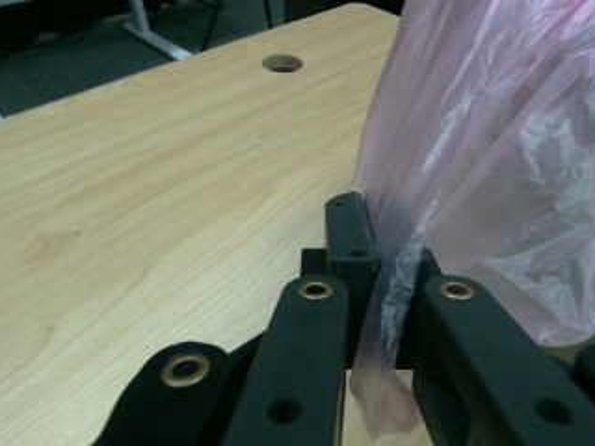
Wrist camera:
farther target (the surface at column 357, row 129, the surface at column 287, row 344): The surface at column 357, row 129
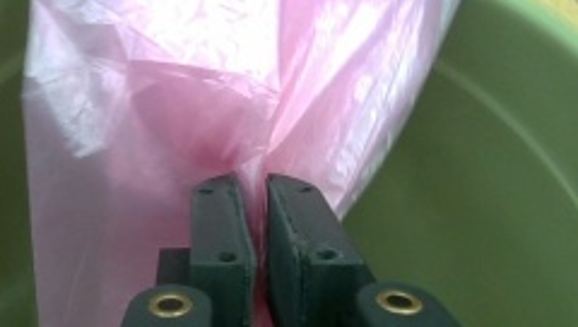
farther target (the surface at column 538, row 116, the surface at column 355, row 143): The surface at column 538, row 116
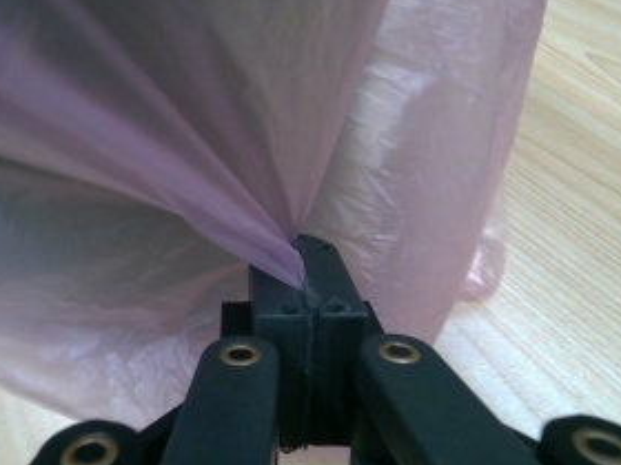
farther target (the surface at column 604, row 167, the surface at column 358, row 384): The surface at column 604, row 167
